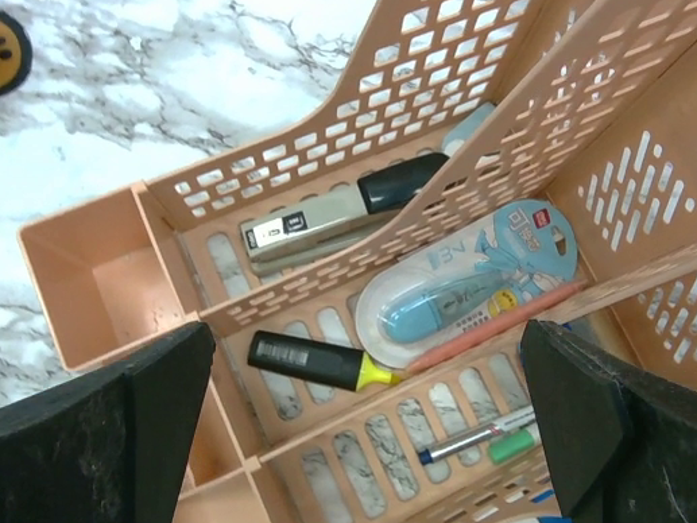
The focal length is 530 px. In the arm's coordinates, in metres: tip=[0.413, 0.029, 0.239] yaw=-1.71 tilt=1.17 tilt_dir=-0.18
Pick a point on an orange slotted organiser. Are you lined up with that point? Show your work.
Orange slotted organiser: at (647, 70)
Going straight down, the gripper lands at: (346, 383)
Gap right in the picture ≈ 0.127 m
Gap up in the picture ≈ 0.123 m
Picture right, in the arm's axes = (cos(yaw), sin(yaw)) = (cos(-1.71), sin(-1.71)) = (-0.139, -0.990)
Picture up, in the arm's axes = (-sin(yaw), cos(yaw)) = (0.990, -0.139)
Move = gap right × picture right + gap up × picture up = 0.127 × (-0.139, -0.990) + 0.123 × (0.990, -0.139) = (0.104, -0.143) m
New position = tip + move = (0.413, 0.029) + (0.104, -0.143) = (0.517, -0.114) m
Length of the move = √(0.104² + (-0.143)²) = 0.177 m
Lined up (within 0.02 m)? 0.177 ≥ 0.02, so no
